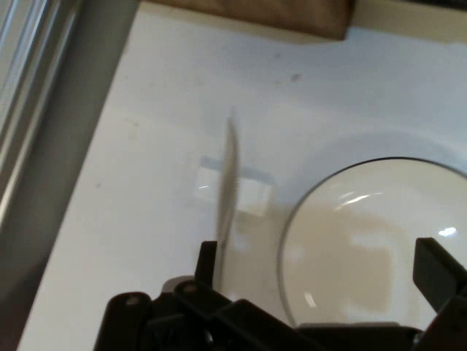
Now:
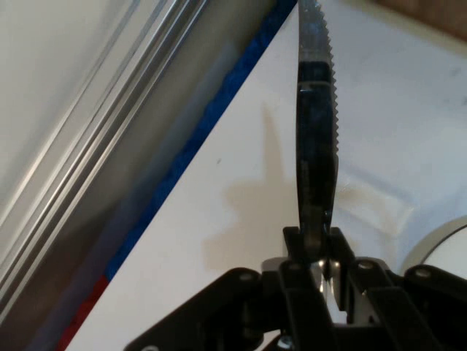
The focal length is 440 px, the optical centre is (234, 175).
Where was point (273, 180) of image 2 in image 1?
[147, 194]
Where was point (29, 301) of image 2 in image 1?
out of view
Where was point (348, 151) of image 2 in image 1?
[206, 150]
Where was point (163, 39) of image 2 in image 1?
[25, 85]
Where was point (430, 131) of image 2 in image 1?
[270, 116]
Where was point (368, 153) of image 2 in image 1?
[223, 148]
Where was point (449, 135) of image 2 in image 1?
[287, 115]
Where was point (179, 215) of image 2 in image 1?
[68, 250]
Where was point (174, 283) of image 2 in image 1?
[75, 318]
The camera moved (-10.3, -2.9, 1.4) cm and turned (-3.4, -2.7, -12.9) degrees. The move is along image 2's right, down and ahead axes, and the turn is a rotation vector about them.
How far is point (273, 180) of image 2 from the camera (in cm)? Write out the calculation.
Match in image 1: (147, 194)
Lens distortion: small
Without the rotation = (147, 194) rotated by (3.4, 2.7, 12.9) degrees = (169, 151)
Disparity in x = 169 − 273 = -104 px
Pixels from centre = 169 − 234 = -65 px
Depth = (focal length × move right − pixels from centre × move ahead) / disparity = (440 × (-10.3) − (-65) × 1.4) / (-104) = (-4532 − (-91)) / (-104) = -4441 / (-104) = 42.7 cm
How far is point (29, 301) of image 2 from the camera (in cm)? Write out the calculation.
Match in image 1: out of view, so can't triangulate
Depth by eye ≈ 58.2 cm
